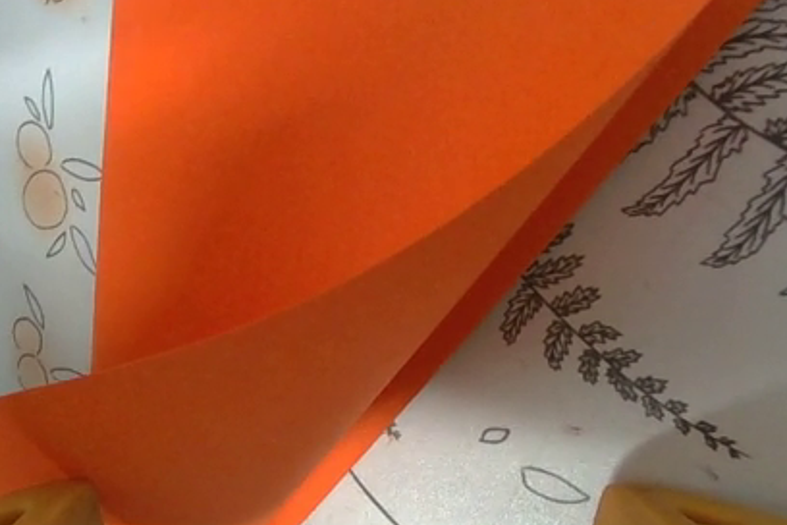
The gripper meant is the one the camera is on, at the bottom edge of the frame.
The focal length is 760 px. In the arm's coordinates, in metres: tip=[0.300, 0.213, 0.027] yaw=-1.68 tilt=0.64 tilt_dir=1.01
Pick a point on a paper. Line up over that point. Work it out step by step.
Paper: at (336, 201)
Going straight down, the gripper lands at: (414, 467)
Gap right in the image ~ -0.008 m
Gap up in the image ~ 0.037 m
Image right, in the arm's axes = (cos(yaw), sin(yaw)) = (cos(-1.68), sin(-1.68)) = (-0.109, -0.994)
Image up, in the arm's axes = (-sin(yaw), cos(yaw)) = (0.994, -0.109)
Move = gap right * image right + gap up * image up = -0.008 * (-0.109, -0.994) + 0.037 * (0.994, -0.109) = (0.038, 0.004) m
Goal = tip + move = (0.300, 0.213) + (0.038, 0.004) = (0.338, 0.217) m
Distance to move = sqrt(0.038**2 + 0.004**2) = 0.038 m
Lined up to begin with (within 0.02 m)? 0.038 >= 0.02, so no
